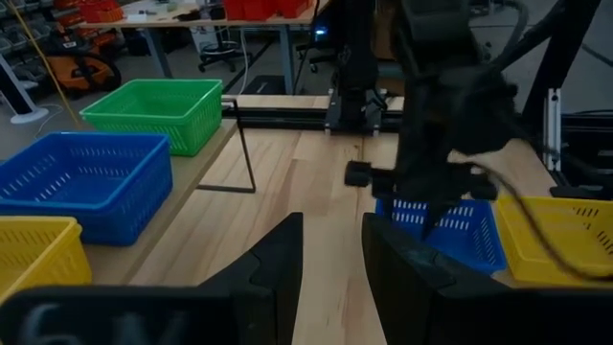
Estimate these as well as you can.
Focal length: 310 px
direct distance pixel [19, 126]–pixel [525, 266] (centimeters):
373.2
pixel [349, 138] distance from lens (centimeters):
68.9
distance from pixel [114, 56] to pixel [533, 182] (centimeters):
456.6
spatial distance pixel [349, 138] to pixel [53, 41] (centimeters):
387.2
pixel [53, 41] vs pixel [144, 151] nearer camera:
pixel [144, 151]
viewer distance to pixel [525, 266] (centimeters):
36.9
distance to pixel [114, 56] minus distance to pixel [19, 126] (centimeters):
108.0
camera depth of pixel [533, 182] (centimeters):
53.8
